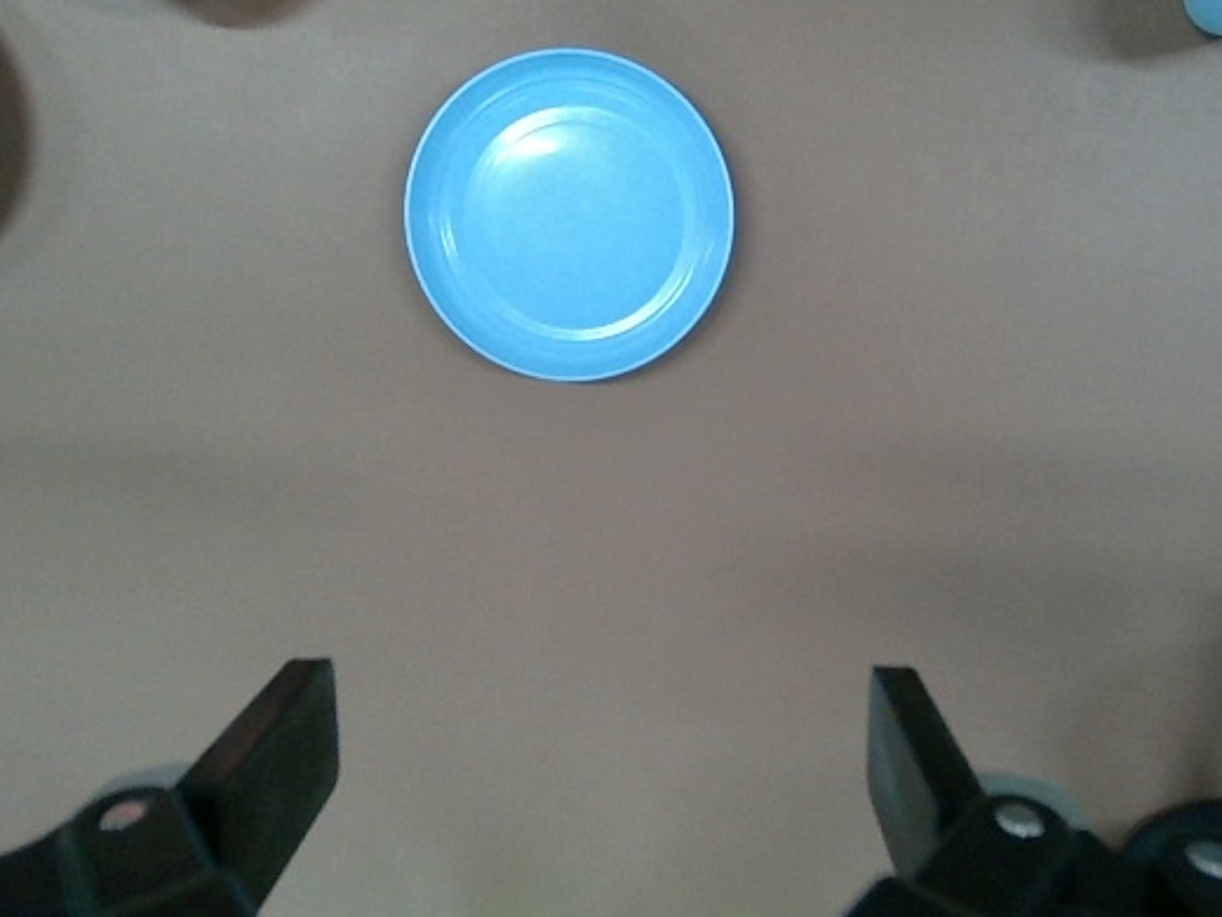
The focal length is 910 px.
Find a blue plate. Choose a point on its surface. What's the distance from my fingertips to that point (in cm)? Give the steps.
Where the fingertips would meet: at (611, 687), depth ≈ 16.4 cm
Blue plate: at (567, 201), depth ≈ 56.0 cm
Ahead = object depth - fingertip depth = 56.0 - 16.4 = 39.6 cm
Right of the fingertips ≈ -5.3 cm
Down from the fingertips ≈ -15.5 cm
Total distance = sqrt(ahead^2 + right^2 + down^2) = sqrt(39.6^2 + (-5.3)^2 + (-15.5)^2) = 42.9 cm
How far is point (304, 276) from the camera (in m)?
0.578
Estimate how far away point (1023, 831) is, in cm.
10.1
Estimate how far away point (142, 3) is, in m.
0.554
